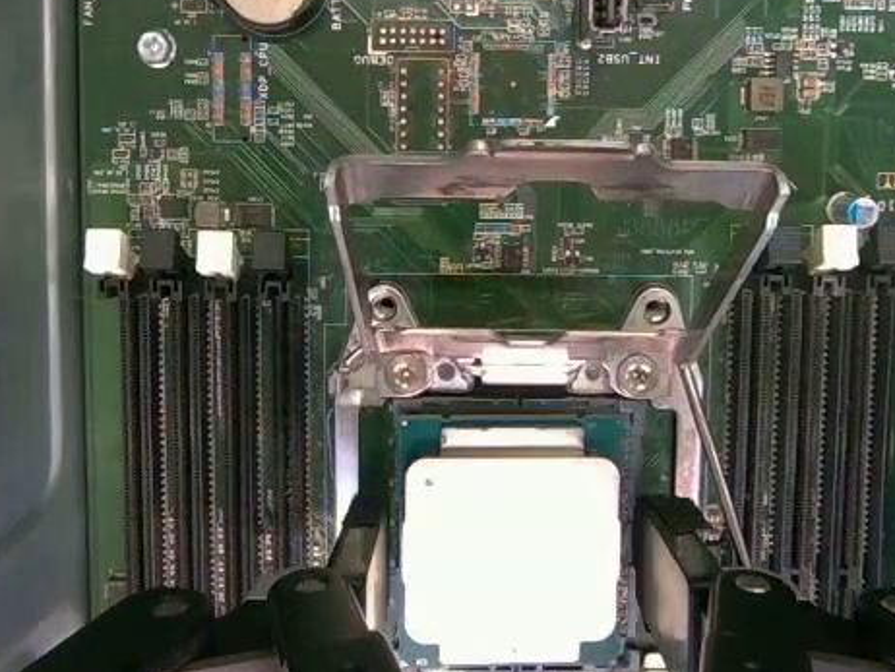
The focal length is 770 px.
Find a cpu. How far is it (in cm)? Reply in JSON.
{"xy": [512, 549], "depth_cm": 15.1}
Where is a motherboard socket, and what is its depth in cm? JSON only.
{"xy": [522, 370], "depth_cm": 15.5}
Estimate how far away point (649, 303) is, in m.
0.160
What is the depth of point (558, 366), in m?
0.155
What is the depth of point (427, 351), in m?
0.156
